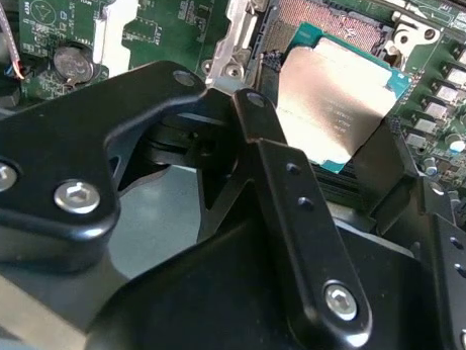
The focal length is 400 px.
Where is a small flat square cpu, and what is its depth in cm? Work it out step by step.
Location: (337, 96)
Edge pixels: (279, 75), (376, 127)
Size in the image = sqrt((376 - 279)^2 + (127 - 75)^2) = 110 px
Real size ≈ 4.2 cm
Distance from the camera = focal length * real size / size in the image = 400 * 4.2 / 110 = 15.3 cm
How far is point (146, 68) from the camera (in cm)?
10.2
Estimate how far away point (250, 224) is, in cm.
7.6
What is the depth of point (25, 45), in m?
0.20
